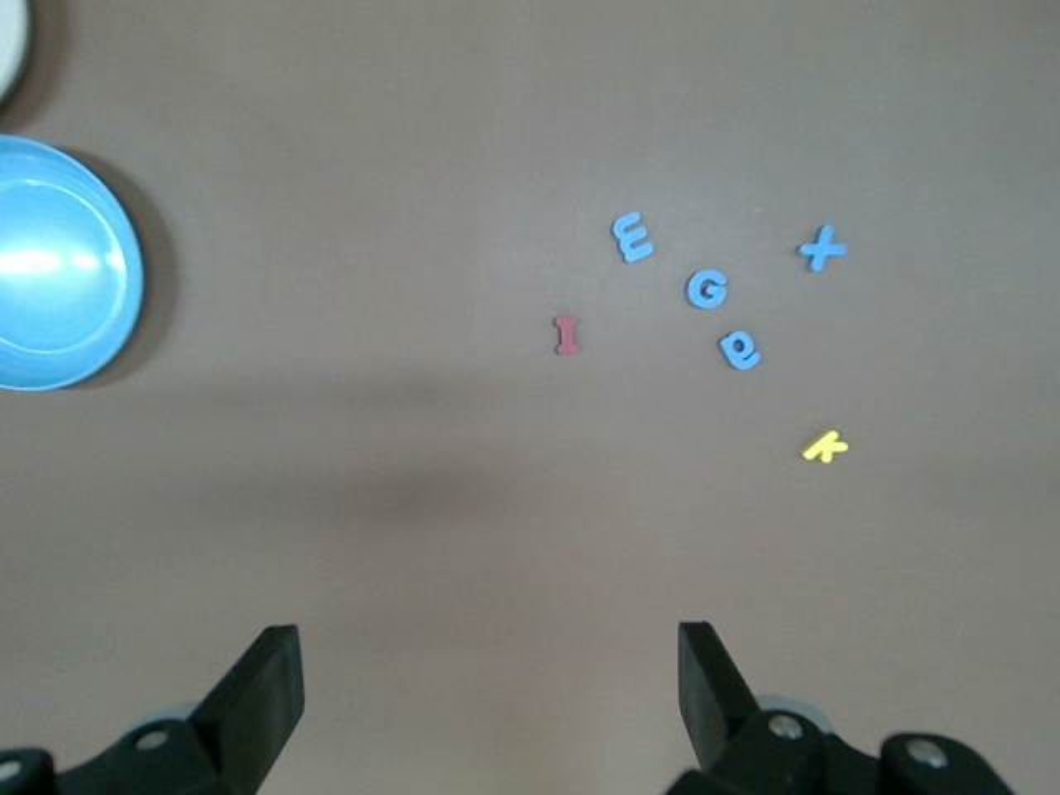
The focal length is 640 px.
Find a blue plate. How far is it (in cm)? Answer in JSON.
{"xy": [72, 265], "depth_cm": 52.8}
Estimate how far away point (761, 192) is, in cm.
52.6
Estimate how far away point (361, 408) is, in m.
0.55
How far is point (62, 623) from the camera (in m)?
0.58
